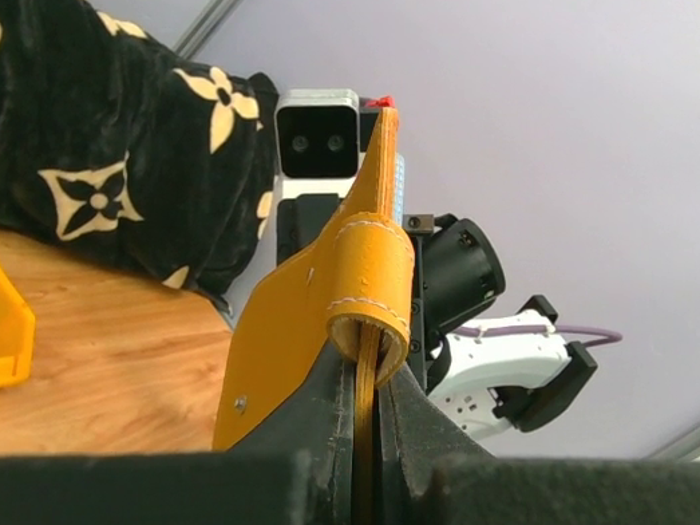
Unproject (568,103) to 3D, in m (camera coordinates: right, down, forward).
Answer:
(0.322, -0.234, 0.842)

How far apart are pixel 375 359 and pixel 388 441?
0.111 ft

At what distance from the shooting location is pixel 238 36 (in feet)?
3.442

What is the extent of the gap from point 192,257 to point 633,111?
671mm

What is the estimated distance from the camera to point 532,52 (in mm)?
861

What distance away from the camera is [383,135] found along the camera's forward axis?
14.3 centimetres

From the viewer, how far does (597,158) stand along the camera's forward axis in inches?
32.52

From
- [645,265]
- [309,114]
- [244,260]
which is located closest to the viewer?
[309,114]

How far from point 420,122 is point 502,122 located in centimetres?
12.9

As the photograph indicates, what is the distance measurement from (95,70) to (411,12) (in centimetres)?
49.6

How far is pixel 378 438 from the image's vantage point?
0.286 ft

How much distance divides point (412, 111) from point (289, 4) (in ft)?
0.987

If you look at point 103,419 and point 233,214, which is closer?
point 103,419

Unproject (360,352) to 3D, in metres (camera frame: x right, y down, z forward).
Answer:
(0.002, 0.018, 0.115)

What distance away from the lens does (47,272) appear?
2.459 ft

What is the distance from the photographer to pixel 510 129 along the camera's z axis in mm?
873

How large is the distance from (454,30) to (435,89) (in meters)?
0.094

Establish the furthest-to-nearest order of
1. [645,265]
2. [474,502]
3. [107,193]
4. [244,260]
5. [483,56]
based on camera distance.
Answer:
1. [244,260]
2. [483,56]
3. [645,265]
4. [107,193]
5. [474,502]

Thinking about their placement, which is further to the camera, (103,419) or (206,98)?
(206,98)

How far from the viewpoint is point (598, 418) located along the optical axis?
0.828 m

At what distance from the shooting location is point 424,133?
0.924m

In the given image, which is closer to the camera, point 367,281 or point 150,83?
point 367,281

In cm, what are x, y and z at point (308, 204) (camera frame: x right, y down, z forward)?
(-2.0, -2.8, 28.1)
